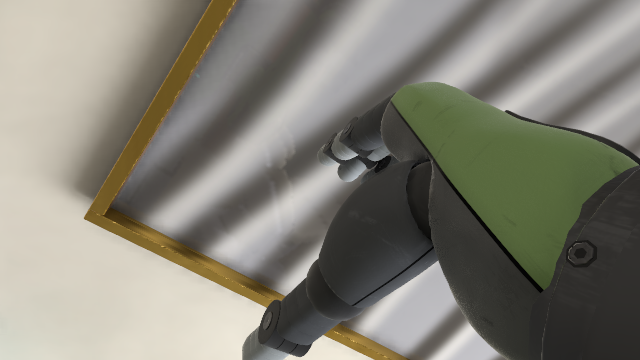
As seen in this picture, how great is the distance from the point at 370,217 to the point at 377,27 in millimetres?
254

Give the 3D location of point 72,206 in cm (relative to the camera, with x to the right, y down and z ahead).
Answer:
(-27.1, 2.9, 38.1)

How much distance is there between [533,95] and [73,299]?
0.583m

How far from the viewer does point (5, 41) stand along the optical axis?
11.83 inches

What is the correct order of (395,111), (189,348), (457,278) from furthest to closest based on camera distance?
(189,348)
(395,111)
(457,278)

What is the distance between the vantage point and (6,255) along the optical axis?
40.7 cm

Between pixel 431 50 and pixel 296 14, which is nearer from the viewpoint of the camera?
pixel 296 14

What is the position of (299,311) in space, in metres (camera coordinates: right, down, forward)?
(-0.007, 0.044, 0.117)

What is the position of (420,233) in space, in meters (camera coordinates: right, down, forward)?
(0.025, 0.013, 0.087)

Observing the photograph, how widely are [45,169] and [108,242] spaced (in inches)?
4.06

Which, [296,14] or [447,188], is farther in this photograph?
[296,14]

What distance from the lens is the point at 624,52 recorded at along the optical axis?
12.71 inches

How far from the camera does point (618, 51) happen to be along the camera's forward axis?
1.056 feet

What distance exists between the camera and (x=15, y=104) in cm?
32.6

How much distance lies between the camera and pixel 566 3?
30.0cm

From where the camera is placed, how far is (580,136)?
2.72 inches

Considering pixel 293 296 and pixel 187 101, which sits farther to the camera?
pixel 187 101

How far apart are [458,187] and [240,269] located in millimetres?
384

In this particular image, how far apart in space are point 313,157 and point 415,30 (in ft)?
0.489

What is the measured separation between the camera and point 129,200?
36.5 cm

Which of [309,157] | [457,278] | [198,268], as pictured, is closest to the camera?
[457,278]

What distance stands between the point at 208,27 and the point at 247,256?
25.1 cm

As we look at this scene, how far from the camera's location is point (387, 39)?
1.000 feet
